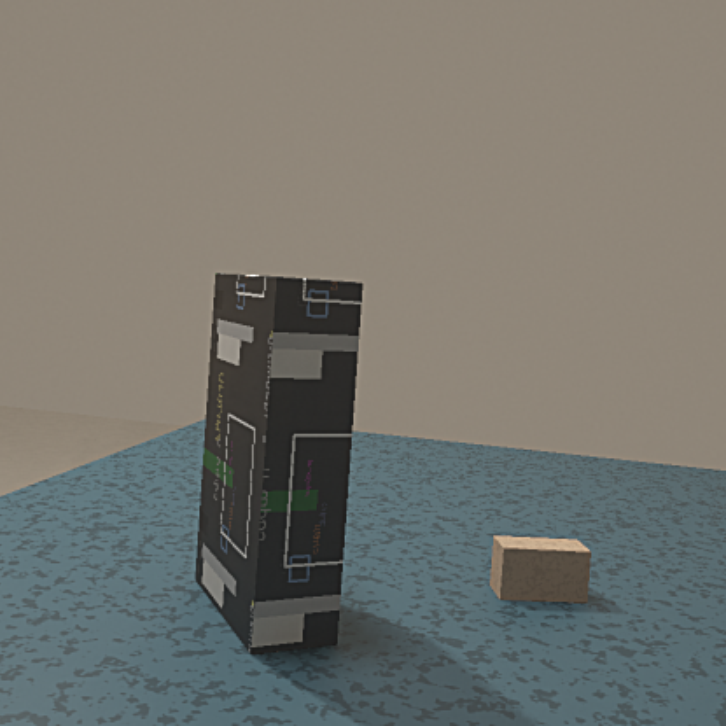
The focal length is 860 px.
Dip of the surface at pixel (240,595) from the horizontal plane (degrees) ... 90°
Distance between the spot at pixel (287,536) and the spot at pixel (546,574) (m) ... 0.251 m
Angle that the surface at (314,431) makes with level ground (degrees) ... 90°
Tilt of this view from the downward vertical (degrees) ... 85°
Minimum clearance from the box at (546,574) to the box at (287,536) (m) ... 0.165 m
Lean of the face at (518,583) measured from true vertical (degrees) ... 0°
